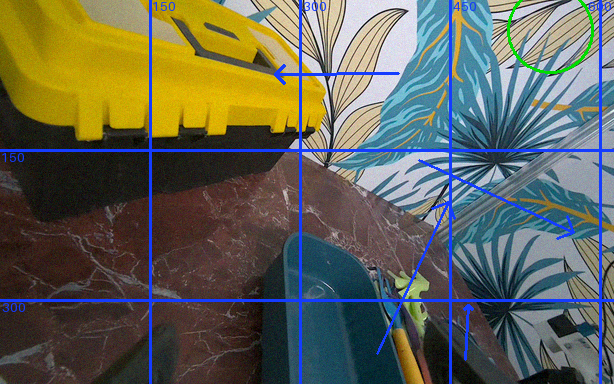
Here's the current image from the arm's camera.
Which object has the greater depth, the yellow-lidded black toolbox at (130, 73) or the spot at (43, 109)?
The yellow-lidded black toolbox at (130, 73)

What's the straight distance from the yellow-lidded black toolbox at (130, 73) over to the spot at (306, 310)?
31.1 centimeters

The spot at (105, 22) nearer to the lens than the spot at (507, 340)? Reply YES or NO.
YES

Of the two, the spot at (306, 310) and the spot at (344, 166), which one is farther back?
The spot at (344, 166)

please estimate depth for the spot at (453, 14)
49.1 centimeters

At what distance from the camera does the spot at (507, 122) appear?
68.4 centimeters

